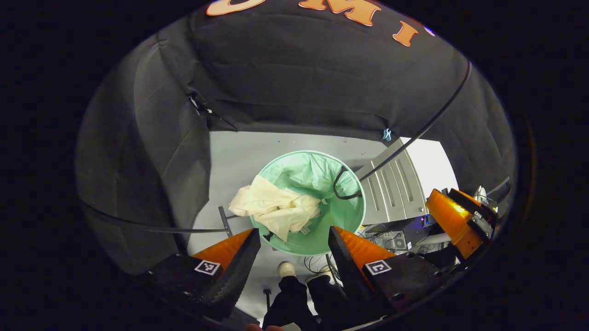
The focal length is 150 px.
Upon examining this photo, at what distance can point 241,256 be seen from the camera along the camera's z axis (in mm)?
79

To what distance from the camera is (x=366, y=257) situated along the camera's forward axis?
2.79 inches

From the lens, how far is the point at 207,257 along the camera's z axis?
0.07m

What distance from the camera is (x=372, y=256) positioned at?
0.07 metres
